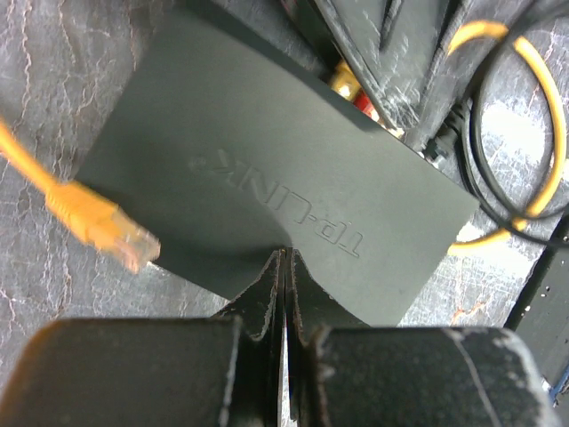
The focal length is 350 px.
the loose orange plug located at (102, 221) z distance from camera: 12.8 cm
depth at the spot at (188, 313): 17.4 cm
camera-to-spot at (222, 145) distance: 13.7 cm
more distant of the spot at (340, 22) / the spot at (311, 222): the spot at (311, 222)
the spot at (174, 44) camera range: 12.5 cm
